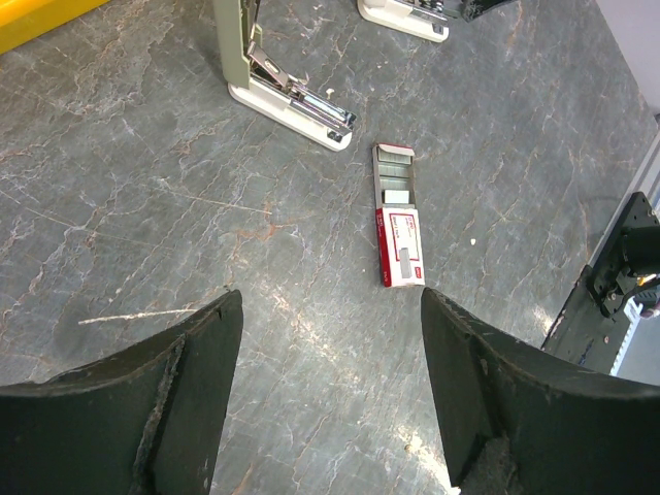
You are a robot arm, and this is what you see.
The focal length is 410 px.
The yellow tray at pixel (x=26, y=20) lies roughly 23.4 centimeters from the fingertips.
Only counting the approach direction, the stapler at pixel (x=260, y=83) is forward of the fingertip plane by 19.2 centimeters.
